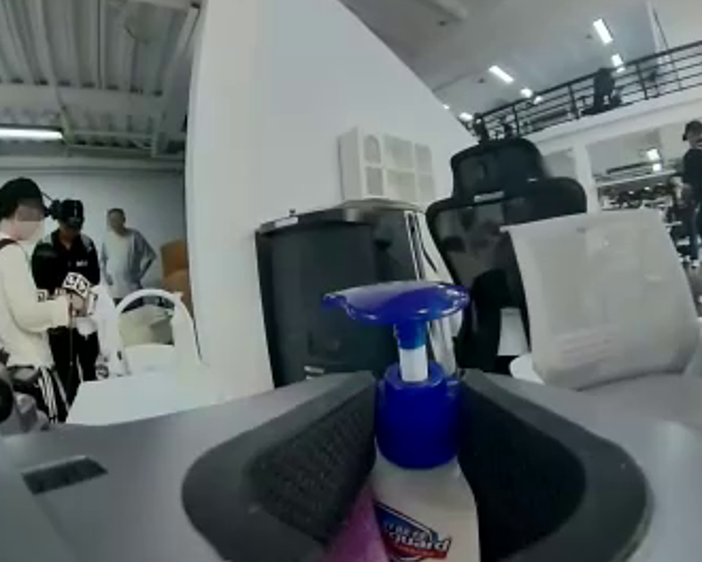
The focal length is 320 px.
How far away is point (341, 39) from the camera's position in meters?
2.492

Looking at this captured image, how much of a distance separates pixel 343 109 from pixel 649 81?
5034 millimetres

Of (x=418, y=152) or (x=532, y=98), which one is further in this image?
(x=532, y=98)

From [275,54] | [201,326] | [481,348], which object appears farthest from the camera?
[275,54]

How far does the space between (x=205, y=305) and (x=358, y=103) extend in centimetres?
225.8

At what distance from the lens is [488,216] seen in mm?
874

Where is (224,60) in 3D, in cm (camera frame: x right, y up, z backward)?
(-58.2, 89.9, -116.4)

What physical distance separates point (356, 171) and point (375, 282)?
5.205ft

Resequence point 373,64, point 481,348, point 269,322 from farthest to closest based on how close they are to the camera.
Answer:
point 373,64, point 269,322, point 481,348

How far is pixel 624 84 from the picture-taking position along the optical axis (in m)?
3.369

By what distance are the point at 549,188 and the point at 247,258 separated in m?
1.122

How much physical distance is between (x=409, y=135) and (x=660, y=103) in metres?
4.066

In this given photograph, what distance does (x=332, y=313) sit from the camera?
1149mm

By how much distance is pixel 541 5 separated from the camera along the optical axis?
148.95 inches

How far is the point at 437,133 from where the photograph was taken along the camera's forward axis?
3.241 meters

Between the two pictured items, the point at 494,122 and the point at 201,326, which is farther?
the point at 494,122

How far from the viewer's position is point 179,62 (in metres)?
1.942

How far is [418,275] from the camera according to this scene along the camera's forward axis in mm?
1267

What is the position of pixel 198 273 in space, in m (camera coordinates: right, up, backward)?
(-0.572, 0.015, -1.207)

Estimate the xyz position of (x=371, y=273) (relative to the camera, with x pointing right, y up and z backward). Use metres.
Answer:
(0.068, 0.024, -1.117)

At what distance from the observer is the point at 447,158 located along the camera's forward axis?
10.828 feet

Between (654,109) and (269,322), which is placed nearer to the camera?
(269,322)

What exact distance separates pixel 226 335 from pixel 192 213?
1.568ft
